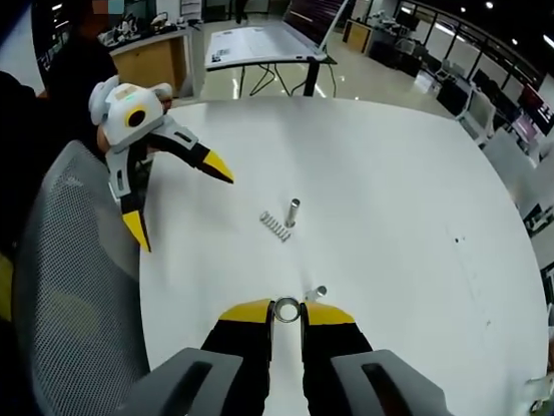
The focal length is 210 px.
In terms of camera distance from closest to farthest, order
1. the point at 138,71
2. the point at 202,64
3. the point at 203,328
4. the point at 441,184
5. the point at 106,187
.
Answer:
the point at 203,328 < the point at 106,187 < the point at 441,184 < the point at 138,71 < the point at 202,64

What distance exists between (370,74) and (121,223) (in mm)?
3976

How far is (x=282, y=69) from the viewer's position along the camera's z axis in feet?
8.13

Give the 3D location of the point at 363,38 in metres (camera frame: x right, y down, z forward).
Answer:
(1.899, -3.823, 3.332)

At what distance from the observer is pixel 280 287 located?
26.6cm

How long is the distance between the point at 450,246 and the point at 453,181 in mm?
224

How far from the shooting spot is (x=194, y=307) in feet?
0.79

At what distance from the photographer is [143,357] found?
207 mm

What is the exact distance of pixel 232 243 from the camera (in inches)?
11.55

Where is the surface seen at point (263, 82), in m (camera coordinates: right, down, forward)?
(-0.163, -1.488, 2.204)

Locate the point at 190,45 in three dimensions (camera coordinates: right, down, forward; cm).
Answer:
(-83.0, -153.9, 144.9)

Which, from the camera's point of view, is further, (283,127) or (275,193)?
(283,127)

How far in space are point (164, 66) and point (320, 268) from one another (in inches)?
82.06

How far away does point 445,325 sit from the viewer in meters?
0.23

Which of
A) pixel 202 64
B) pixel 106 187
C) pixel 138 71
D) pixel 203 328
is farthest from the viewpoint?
pixel 202 64

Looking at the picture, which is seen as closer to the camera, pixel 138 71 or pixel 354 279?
pixel 354 279

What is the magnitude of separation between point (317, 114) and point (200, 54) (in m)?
2.14

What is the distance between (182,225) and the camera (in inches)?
11.82

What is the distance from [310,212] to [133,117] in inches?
11.01

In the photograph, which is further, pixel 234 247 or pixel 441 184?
pixel 441 184

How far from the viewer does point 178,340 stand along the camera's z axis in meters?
0.21

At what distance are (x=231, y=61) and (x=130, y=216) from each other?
35.1cm

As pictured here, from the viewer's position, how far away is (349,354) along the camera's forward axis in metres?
0.06
